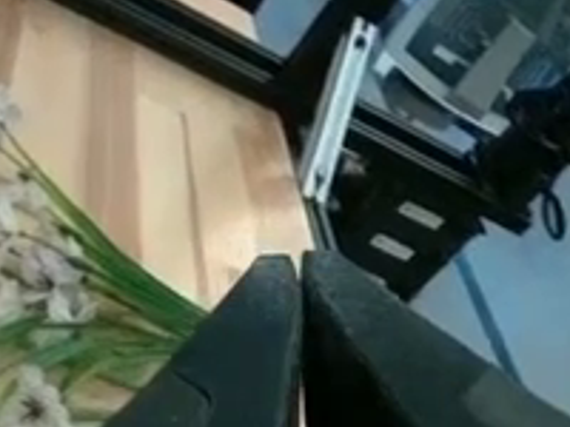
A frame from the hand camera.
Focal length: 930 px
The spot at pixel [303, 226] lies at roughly 66.6 centimetres from the camera.
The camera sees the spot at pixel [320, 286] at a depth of 9.5 centimetres.
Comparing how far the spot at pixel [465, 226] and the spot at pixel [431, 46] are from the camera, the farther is the spot at pixel [431, 46].
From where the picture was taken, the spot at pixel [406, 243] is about 87.8 centimetres away.
